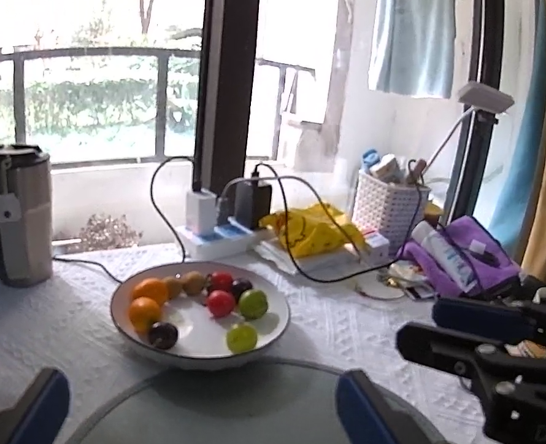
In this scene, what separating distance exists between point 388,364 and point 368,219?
0.299 m

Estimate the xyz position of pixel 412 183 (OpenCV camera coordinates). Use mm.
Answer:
(234, -68, 597)

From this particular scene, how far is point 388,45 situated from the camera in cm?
164.2

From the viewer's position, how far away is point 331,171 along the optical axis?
7.973ft

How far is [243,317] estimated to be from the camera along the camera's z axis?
1.245 feet

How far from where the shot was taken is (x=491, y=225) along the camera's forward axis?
1.219m

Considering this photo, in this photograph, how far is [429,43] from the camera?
149.5 centimetres

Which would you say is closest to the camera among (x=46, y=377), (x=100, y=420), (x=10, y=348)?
(x=46, y=377)

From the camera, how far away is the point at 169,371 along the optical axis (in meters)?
0.295

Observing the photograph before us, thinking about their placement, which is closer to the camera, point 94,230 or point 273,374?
point 273,374

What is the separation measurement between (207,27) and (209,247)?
1.172 feet

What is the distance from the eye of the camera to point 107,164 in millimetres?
1776

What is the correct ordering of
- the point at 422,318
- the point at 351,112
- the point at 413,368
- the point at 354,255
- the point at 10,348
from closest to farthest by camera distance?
the point at 10,348
the point at 413,368
the point at 422,318
the point at 354,255
the point at 351,112

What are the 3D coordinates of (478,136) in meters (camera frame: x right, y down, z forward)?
(0.627, -0.272, 0.994)

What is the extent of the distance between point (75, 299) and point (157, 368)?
144 mm

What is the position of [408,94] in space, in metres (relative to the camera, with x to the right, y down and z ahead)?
(0.664, -0.611, 1.646)

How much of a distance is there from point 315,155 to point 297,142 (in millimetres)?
159

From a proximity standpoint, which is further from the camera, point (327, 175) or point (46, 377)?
point (327, 175)

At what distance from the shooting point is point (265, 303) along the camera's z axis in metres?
0.376

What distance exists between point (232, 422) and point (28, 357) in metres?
0.194

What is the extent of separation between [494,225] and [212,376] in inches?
49.75

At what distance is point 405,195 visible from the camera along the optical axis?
0.566m

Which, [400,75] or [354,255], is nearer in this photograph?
[354,255]
